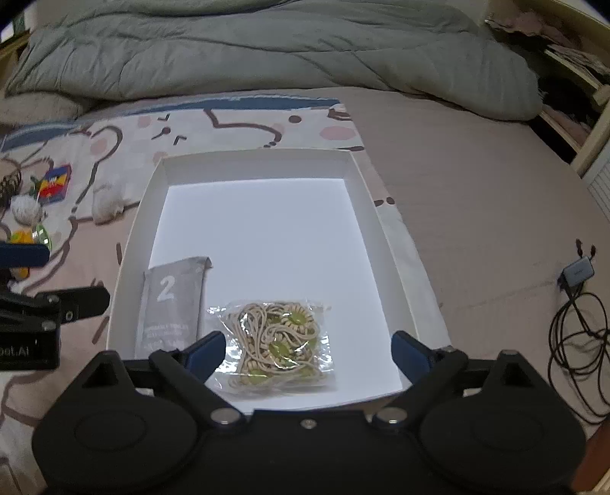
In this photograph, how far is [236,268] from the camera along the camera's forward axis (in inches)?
11.99

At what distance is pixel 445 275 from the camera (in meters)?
0.352

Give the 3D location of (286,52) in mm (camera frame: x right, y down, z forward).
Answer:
(-61, -534, 569)

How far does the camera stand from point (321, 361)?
238 millimetres

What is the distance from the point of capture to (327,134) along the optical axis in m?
0.466

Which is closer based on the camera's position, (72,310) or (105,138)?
(72,310)

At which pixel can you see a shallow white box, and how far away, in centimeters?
[132,244], 25.9 centimeters

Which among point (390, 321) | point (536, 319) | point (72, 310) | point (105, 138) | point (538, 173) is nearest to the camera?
point (72, 310)

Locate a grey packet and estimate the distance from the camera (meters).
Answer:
(172, 305), 0.248 meters

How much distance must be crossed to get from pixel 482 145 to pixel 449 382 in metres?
0.750

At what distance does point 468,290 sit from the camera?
1.119 ft

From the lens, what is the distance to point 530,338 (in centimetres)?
30.6

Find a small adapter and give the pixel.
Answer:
(578, 272)

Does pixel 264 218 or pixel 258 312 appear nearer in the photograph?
pixel 258 312

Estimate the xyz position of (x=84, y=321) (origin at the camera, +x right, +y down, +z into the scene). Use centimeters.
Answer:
(-25.3, 6.4, 23.8)

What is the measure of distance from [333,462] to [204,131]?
20.61 inches

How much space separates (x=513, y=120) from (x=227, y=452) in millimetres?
1188

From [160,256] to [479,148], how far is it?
2.376 feet

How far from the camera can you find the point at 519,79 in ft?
2.099

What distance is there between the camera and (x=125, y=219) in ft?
1.064
